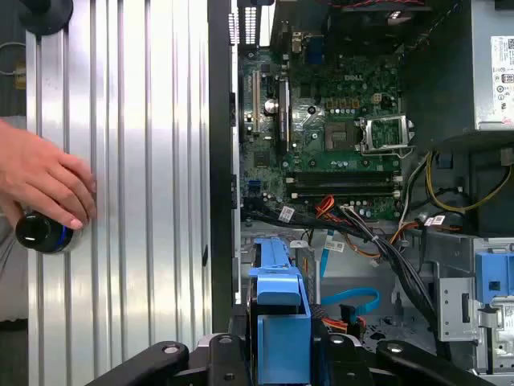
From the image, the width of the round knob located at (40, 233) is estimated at 44 millimeters.
